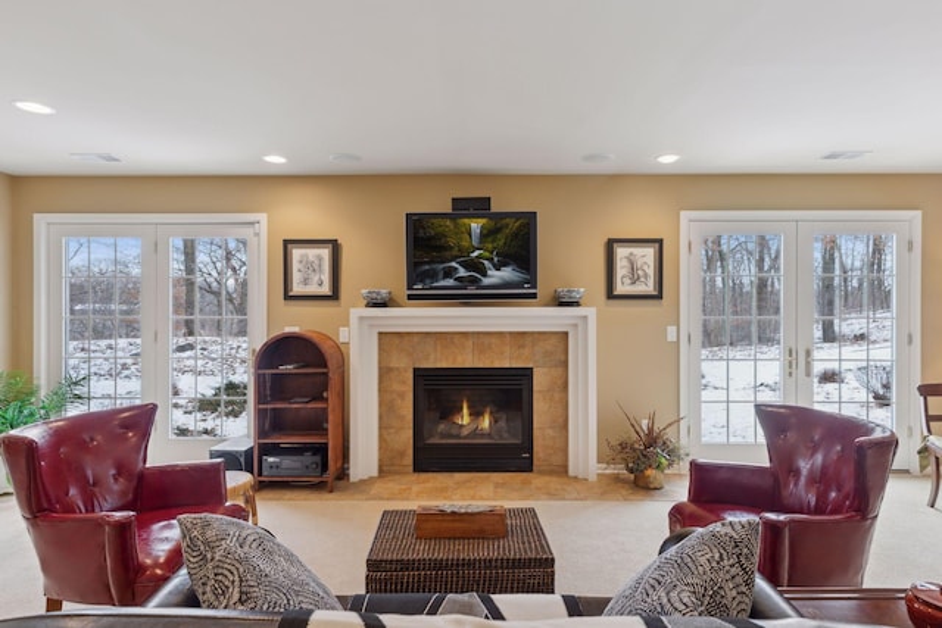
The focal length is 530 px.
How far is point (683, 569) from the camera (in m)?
1.076
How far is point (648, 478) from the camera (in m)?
4.008
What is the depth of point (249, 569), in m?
1.082
